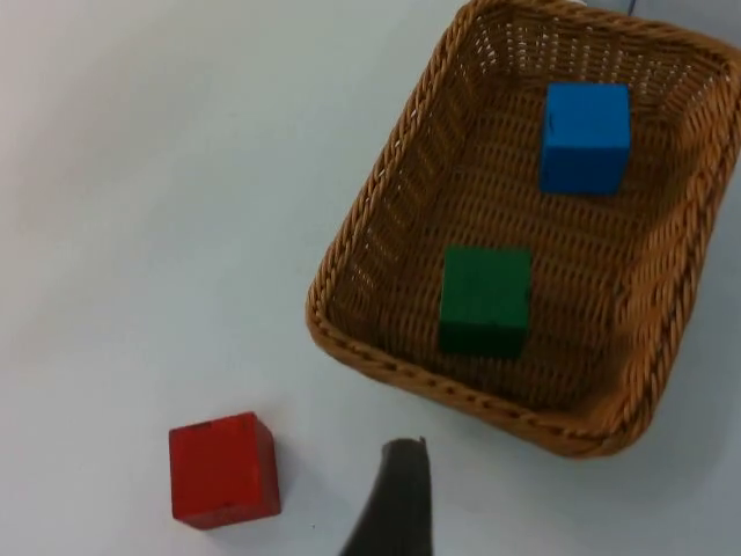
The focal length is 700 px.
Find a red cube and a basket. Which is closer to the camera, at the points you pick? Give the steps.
Red cube: at (224, 469), depth: about 38.4 cm
Basket: at (372, 231), depth: about 43.4 cm
Depths: 38.4 < 43.4
Closer to the camera: red cube
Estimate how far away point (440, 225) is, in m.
0.479
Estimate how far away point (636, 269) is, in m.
0.438
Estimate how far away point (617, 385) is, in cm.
38.1
